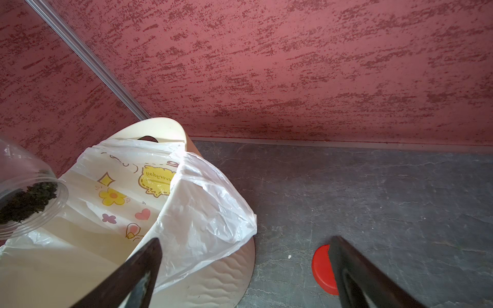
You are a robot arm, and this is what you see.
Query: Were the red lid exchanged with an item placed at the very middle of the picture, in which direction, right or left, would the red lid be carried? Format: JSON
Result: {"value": "left"}
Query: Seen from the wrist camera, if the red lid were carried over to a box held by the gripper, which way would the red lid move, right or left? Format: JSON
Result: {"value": "left"}
